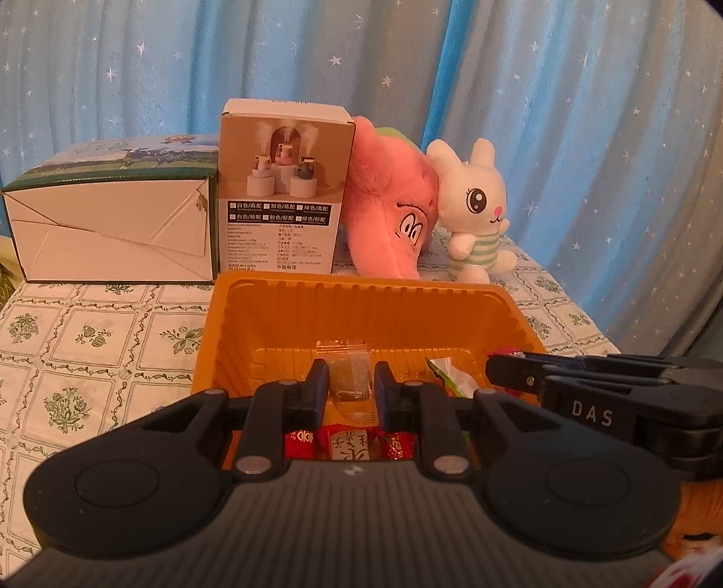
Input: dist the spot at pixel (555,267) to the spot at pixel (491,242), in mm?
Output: About 495 millimeters
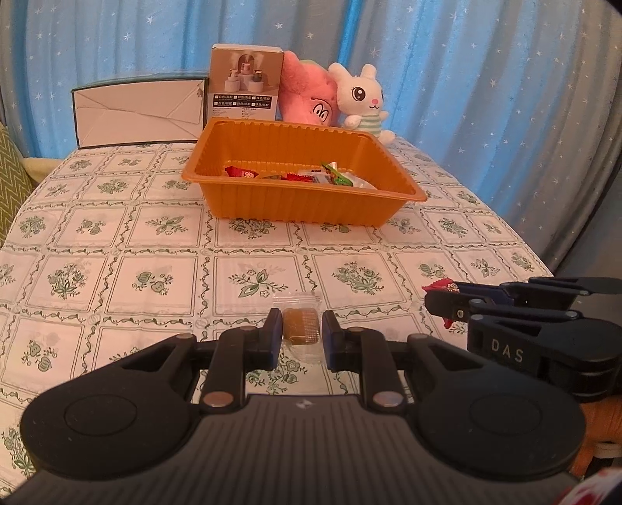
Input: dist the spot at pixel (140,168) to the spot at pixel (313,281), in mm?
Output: About 330 millimeters
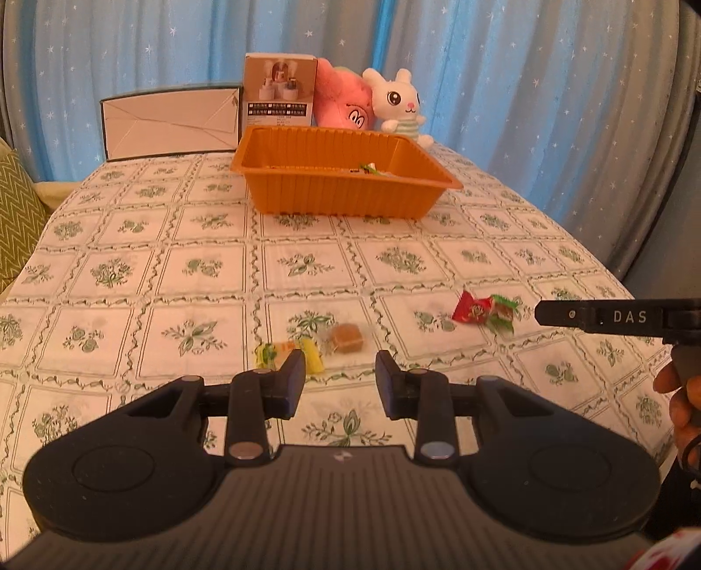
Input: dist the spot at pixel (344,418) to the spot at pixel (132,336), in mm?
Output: About 176 millimeters
